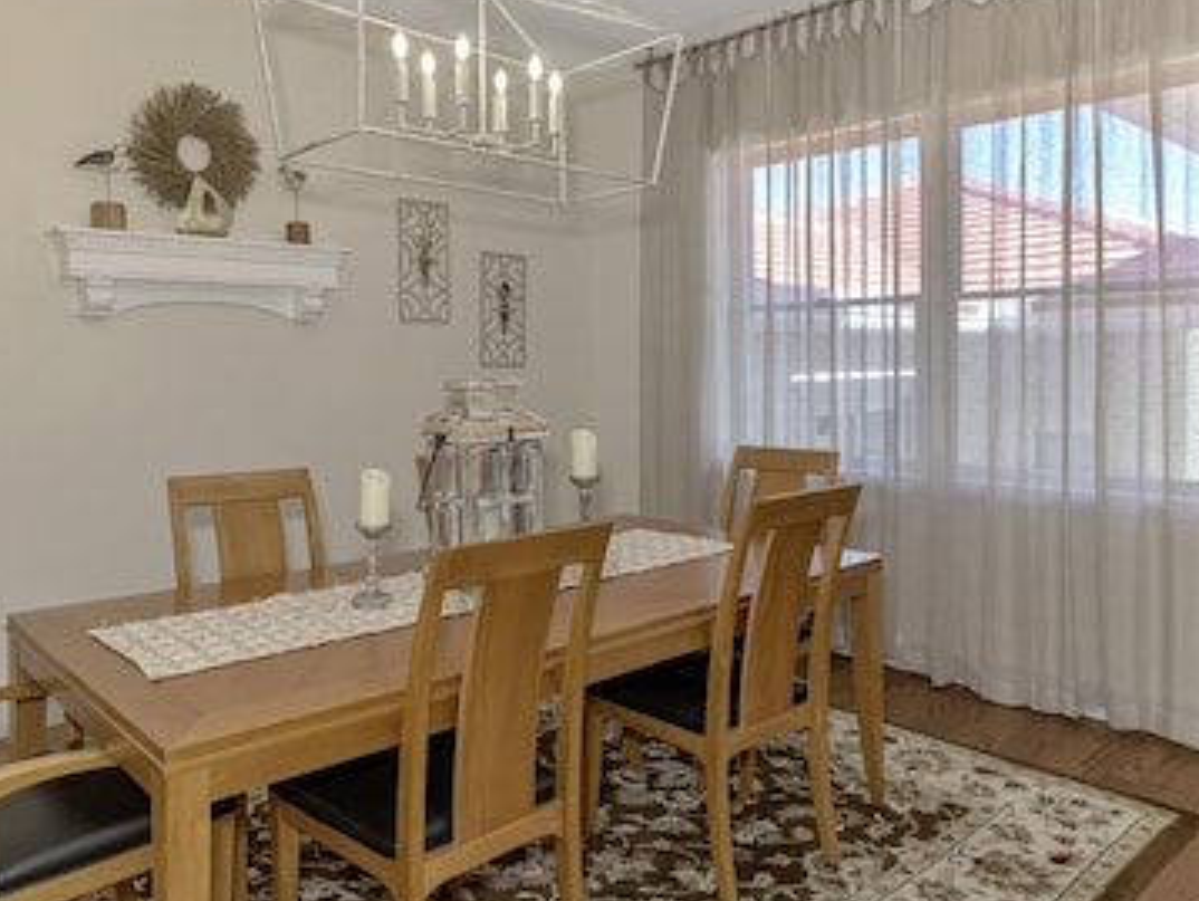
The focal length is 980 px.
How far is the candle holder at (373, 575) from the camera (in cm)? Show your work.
Opposite edges: (365, 521), (365, 609)
Actual span ≈ 22.1 cm
Span in pixels = 609 − 521 = 88 px
Distance = focal length × actual span / span in pixels = 980 × 22.1 / 88 = 246.1 cm
